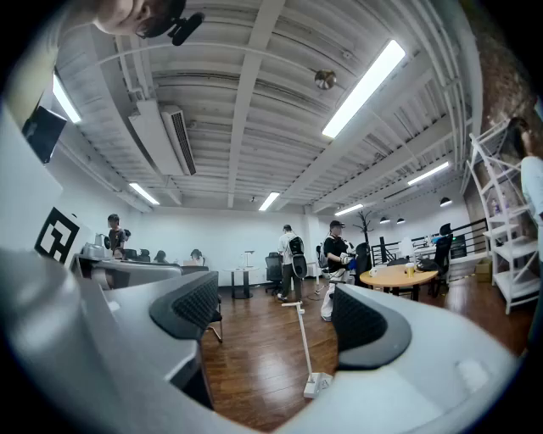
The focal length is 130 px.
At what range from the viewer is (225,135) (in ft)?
5.896

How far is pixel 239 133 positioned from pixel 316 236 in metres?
4.405

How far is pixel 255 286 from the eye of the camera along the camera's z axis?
12.245 ft

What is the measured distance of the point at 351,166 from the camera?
2.729 meters

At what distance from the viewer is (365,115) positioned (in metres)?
1.324

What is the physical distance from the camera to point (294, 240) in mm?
2536

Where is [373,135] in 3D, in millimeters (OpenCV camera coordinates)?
(1856, -1442, 1775)

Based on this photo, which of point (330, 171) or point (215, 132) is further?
point (330, 171)

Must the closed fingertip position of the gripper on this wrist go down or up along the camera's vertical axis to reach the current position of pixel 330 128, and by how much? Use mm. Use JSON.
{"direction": "up", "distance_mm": 955}

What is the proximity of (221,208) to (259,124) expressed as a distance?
304.5cm

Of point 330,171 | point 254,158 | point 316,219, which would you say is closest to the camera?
point 254,158

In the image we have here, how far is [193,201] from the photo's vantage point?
12.533 ft

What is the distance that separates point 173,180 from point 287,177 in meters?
2.982

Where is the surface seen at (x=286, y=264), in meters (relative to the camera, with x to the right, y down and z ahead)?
(0.279, 1.050, 2.537)

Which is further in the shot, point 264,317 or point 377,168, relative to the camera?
point 377,168

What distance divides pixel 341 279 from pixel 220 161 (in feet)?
9.953

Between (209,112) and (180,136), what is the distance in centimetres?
50.2

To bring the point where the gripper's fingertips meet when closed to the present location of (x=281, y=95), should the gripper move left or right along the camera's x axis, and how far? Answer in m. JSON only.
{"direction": "right", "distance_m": 0.112}

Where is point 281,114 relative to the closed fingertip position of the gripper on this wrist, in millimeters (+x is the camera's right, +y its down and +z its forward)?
(124, -1439, 1415)

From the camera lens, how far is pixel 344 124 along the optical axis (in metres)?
1.076

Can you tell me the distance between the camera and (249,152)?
221.3 cm

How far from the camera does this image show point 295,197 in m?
4.435

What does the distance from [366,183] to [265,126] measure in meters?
2.836

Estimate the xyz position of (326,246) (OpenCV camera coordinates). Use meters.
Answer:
(0.857, 0.529, 1.939)

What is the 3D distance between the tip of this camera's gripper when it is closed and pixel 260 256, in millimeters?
4166

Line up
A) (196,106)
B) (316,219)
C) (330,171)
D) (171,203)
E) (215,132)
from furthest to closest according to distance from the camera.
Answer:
1. (316,219)
2. (171,203)
3. (330,171)
4. (215,132)
5. (196,106)

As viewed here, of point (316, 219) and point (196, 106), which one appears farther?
point (316, 219)
